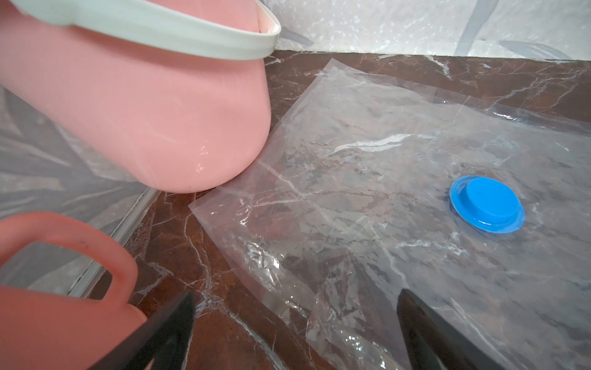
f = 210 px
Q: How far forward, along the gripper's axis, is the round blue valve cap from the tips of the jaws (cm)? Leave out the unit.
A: 7.9
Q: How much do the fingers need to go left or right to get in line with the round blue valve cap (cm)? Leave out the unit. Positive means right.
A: 15.4
